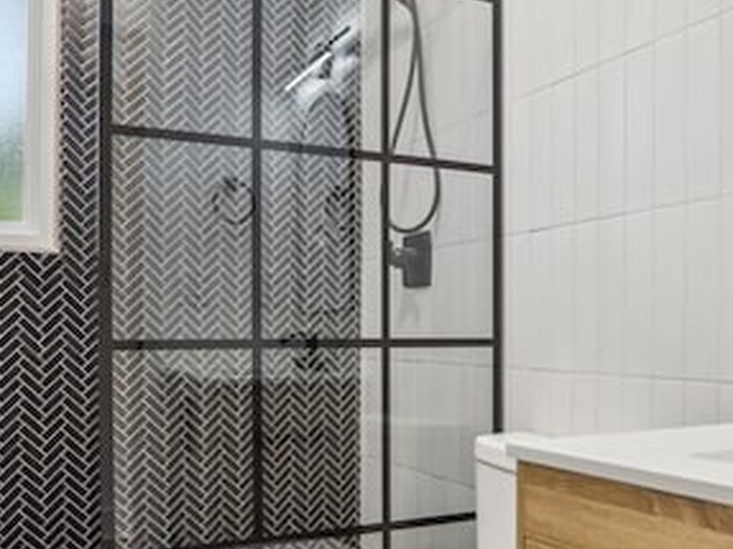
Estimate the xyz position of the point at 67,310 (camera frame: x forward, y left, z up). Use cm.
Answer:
(256, 84, -11)

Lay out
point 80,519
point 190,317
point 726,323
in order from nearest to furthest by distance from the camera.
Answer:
point 726,323, point 190,317, point 80,519

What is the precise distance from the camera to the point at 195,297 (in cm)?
181

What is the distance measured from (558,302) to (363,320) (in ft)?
1.44

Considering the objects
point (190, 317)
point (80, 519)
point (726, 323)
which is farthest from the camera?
point (80, 519)

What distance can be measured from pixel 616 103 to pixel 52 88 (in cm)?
163

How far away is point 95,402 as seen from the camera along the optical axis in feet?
8.50

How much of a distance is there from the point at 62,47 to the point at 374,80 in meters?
1.07

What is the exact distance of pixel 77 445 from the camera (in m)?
2.56

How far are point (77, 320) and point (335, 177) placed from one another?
1.04 metres

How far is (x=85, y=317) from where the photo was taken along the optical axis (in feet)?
8.44

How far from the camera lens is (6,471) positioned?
2.47m

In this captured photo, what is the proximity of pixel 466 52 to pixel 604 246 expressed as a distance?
65cm

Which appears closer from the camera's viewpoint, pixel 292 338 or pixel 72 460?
pixel 292 338

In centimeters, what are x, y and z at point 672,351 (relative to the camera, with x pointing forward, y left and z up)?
(160, -58, -15)

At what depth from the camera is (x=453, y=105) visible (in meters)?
2.12

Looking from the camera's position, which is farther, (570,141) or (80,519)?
(80,519)

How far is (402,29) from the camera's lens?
2.06 metres

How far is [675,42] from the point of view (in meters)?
1.61

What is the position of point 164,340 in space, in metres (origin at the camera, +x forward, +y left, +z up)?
(1.79, 0.40, -0.14)

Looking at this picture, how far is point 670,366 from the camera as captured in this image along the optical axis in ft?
5.26

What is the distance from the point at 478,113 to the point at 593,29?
39 centimetres

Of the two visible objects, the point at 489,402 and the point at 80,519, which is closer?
the point at 489,402
